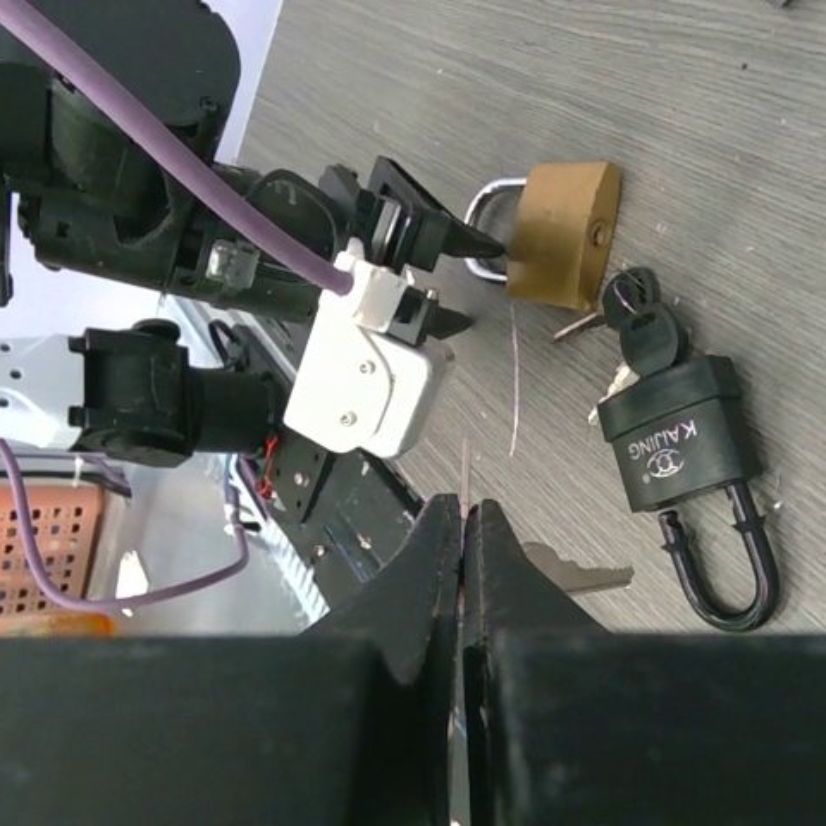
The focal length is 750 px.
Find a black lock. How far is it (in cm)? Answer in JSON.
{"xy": [675, 422], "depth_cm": 28.0}
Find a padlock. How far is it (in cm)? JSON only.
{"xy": [563, 231], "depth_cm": 34.2}
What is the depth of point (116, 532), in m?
0.867
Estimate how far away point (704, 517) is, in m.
0.298
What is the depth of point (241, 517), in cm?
61.8
